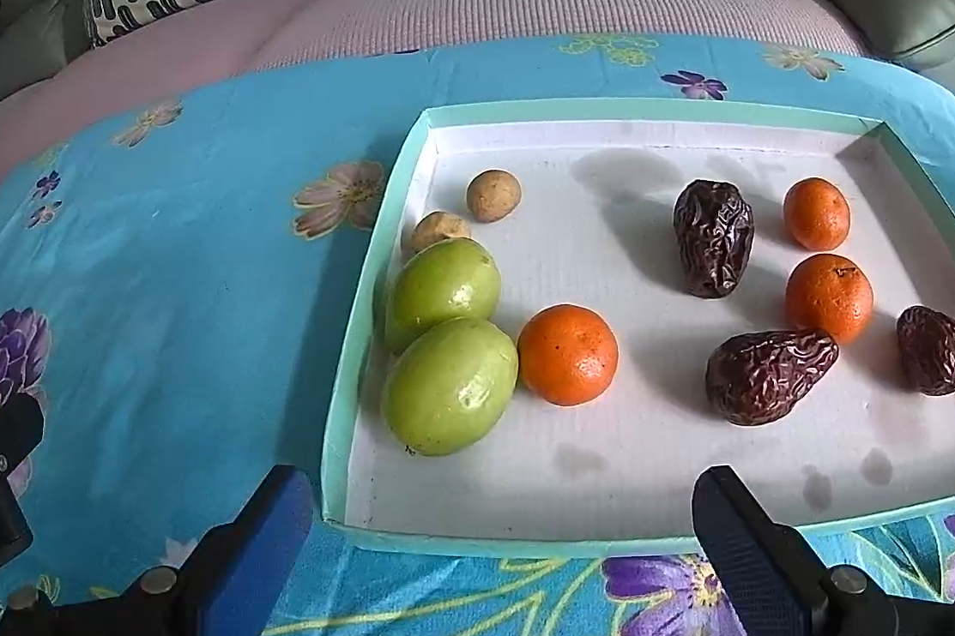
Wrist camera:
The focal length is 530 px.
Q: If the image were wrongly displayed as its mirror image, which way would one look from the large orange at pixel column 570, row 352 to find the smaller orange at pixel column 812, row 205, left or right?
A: left
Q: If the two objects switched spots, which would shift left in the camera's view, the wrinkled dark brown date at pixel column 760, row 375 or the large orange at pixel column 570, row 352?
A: the wrinkled dark brown date
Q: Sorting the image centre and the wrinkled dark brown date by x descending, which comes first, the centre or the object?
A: the object
